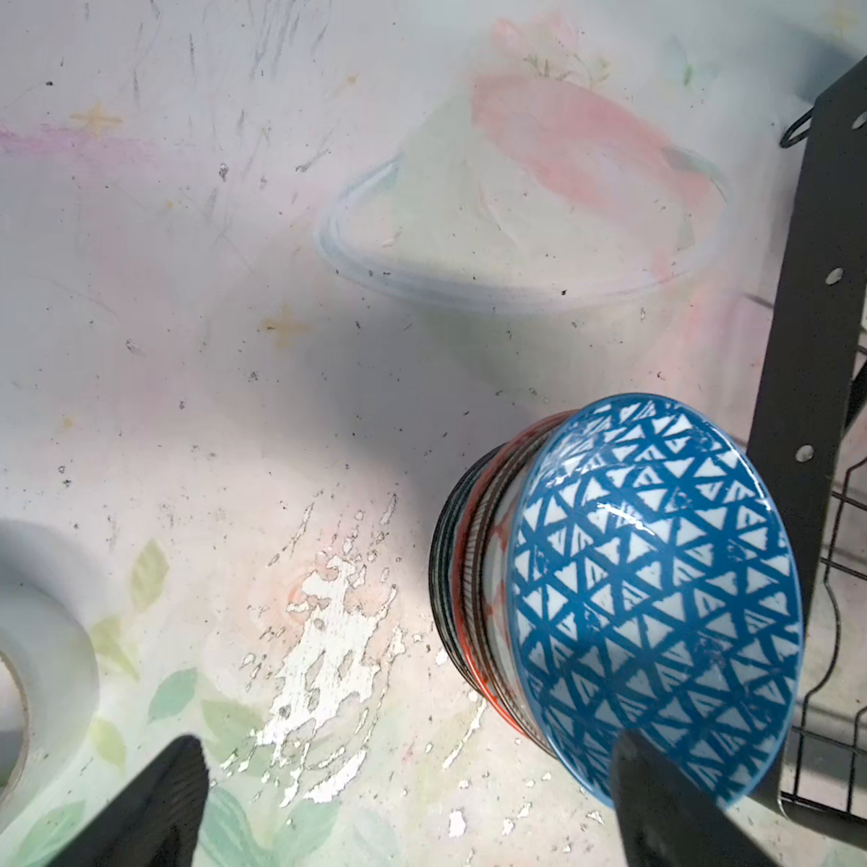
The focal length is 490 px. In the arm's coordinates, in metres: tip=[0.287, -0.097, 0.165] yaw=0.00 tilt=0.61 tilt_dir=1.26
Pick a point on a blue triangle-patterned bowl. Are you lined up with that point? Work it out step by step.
Blue triangle-patterned bowl: at (654, 594)
Where the gripper would land if lowered straight down: (333, 618)
Error right in the image ≈ 0.121 m
Error up in the image ≈ 0.017 m
Image right, in the arm's axes = (cos(yaw), sin(yaw)) = (cos(0.00), sin(0.00)) = (1.000, 0.000)
Image up, in the arm's axes = (-sin(yaw), cos(yaw)) = (0.000, 1.000)
Move = error right * image right + error up * image up = 0.121 * (1.000, 0.000) + 0.017 * (0.000, 1.000) = (0.121, 0.017) m
Target = tip + move = (0.287, -0.097) + (0.121, 0.017) = (0.408, -0.080) m
Length of the move = sqrt(0.121^2 + 0.017^2) = 0.122 m
Lined up (within 0.02 m)? 0.122 >= 0.02, so no
